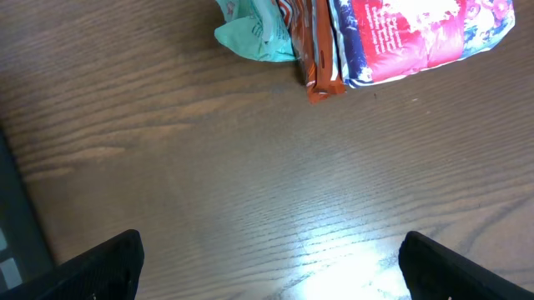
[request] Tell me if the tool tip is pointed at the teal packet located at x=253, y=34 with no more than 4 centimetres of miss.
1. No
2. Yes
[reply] 1
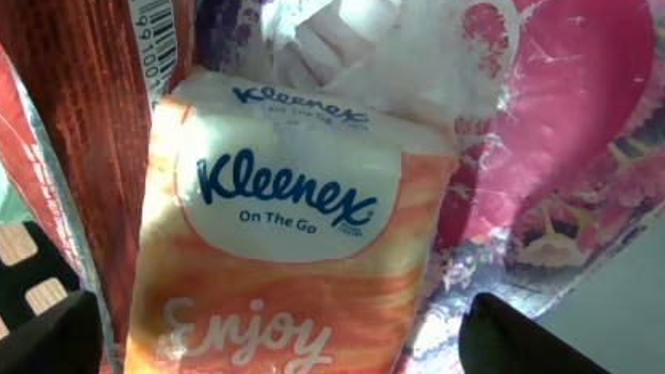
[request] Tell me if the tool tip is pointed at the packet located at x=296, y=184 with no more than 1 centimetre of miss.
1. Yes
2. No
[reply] 2
